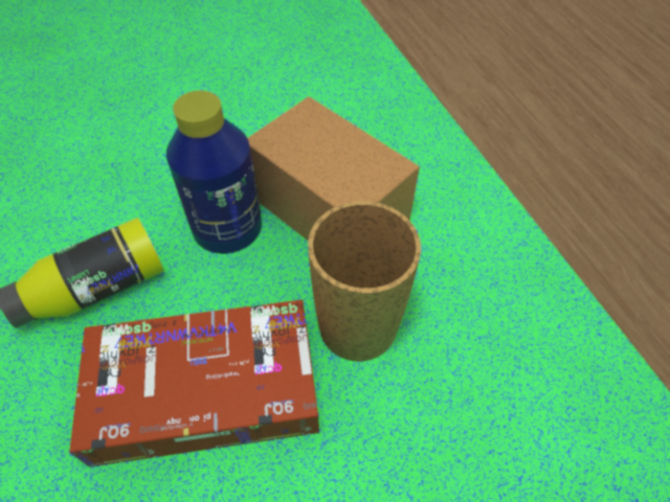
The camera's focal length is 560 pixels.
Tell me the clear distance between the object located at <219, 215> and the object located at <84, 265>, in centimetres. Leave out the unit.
3.2
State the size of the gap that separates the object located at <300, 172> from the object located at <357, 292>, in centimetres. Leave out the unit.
1.1
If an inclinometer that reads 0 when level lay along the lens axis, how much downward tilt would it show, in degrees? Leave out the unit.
55
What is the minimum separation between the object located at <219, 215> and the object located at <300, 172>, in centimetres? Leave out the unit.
0.5
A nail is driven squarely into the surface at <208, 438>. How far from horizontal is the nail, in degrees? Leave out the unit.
0
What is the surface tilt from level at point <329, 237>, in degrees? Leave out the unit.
89
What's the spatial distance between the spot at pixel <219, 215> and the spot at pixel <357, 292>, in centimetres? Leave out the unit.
14.4
